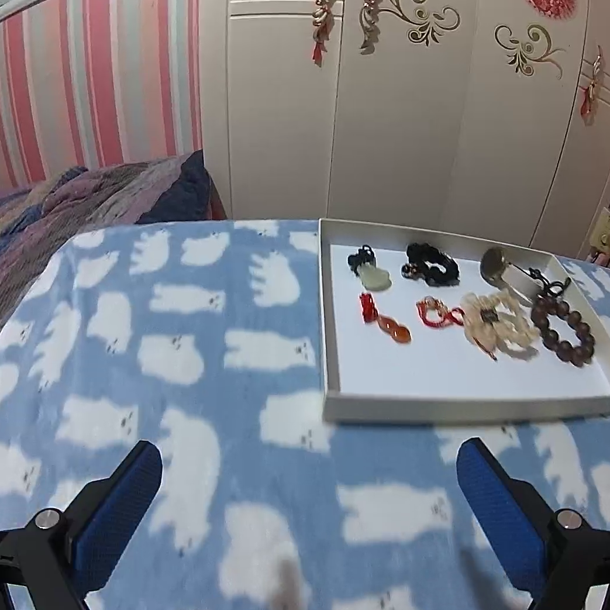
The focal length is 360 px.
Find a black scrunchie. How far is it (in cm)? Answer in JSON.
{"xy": [433, 264], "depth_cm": 39.9}
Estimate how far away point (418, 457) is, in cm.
23.8
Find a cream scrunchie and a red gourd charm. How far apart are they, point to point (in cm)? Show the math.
Cream scrunchie: at (498, 324), depth ~ 30.7 cm
Red gourd charm: at (389, 324), depth ~ 31.5 cm
Difference across the image ~ 10.7 cm
Depth difference = 31.5 - 30.7 = 0.8 cm
Straight-line distance = sqrt(difference across the image**2 + depth difference**2) = sqrt(10.7**2 + 0.8**2) = 10.7 cm
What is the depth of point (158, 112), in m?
1.317
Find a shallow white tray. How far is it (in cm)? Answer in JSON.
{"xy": [477, 406], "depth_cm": 23.8}
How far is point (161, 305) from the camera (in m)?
0.322
